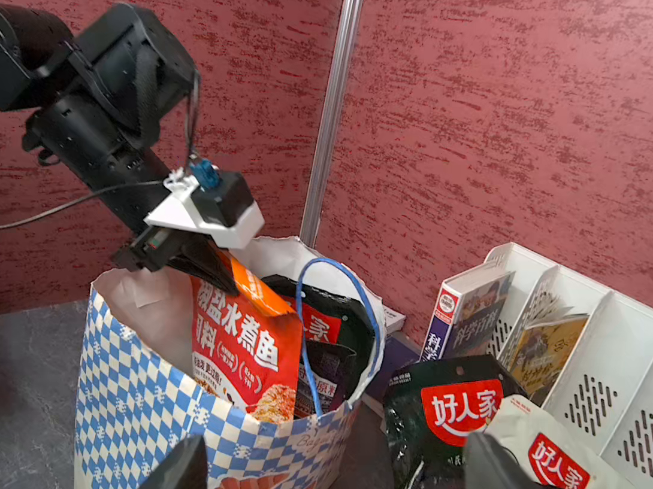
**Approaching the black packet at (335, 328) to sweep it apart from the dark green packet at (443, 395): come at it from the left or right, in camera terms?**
Right.

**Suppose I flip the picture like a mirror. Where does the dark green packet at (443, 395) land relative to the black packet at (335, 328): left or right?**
Left.

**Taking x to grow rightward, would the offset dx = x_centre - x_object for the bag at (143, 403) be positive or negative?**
Positive.

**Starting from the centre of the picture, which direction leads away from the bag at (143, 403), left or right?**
Right.

